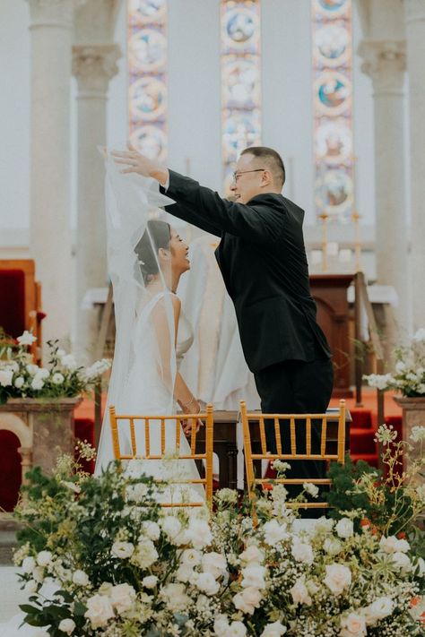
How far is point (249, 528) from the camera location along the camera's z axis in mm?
3359

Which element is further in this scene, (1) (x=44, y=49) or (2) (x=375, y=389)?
(2) (x=375, y=389)

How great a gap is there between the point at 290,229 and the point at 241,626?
2.10 metres

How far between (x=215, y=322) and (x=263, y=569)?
162 inches

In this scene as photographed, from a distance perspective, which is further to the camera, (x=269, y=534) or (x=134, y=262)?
(x=134, y=262)

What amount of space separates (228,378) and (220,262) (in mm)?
2123

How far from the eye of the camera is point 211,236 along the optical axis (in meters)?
7.21

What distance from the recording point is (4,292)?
27.6 ft

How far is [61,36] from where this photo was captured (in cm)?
954

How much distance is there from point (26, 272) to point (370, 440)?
2.98m

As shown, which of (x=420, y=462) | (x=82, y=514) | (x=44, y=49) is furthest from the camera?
(x=44, y=49)

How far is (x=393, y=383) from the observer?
6383mm

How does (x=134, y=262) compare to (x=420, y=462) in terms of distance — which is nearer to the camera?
(x=420, y=462)

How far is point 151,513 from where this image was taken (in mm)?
3188

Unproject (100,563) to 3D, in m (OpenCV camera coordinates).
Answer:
(-0.33, 0.72, 3.12)

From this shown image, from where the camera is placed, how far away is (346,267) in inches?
474

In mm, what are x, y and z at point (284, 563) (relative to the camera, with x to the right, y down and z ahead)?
(214, 724, 3160)

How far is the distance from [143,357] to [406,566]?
6.80ft

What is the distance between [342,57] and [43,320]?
364 inches

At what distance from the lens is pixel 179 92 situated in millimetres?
16938

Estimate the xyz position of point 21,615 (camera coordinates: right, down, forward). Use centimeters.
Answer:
(-72, 112, 403)

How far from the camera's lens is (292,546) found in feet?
10.5

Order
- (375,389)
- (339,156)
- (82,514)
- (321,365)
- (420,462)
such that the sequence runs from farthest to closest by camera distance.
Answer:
(339,156), (375,389), (321,365), (420,462), (82,514)
